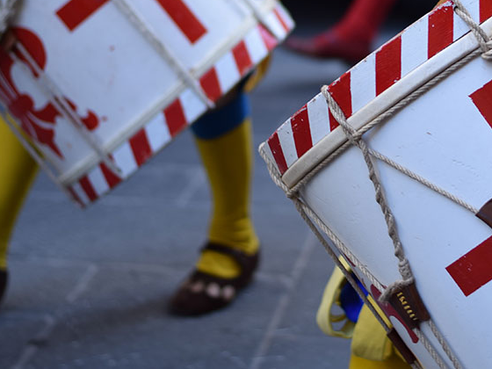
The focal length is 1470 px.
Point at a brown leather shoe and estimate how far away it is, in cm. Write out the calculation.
Pixel: (213, 285)
Opposite edges: (171, 313), (259, 252)
Apparent size = sqrt((259 - 171)^2 + (313 - 252)^2) = 107 px
Actual size ≈ 16.9 cm
Distance from the camera = focal length * actual size / apparent size = 1470 * 16.9 / 107 = 232.2 cm
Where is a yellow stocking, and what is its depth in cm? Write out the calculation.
Pixel: (229, 198)
Opposite edges: (226, 277), (231, 129)
Apparent size = sqrt((231 - 226)^2 + (277 - 129)^2) = 148 px
Actual size ≈ 23.6 cm
Distance from the camera = focal length * actual size / apparent size = 1470 * 23.6 / 148 = 234.4 cm
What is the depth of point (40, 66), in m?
1.937
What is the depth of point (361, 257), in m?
1.573
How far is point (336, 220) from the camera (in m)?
1.570
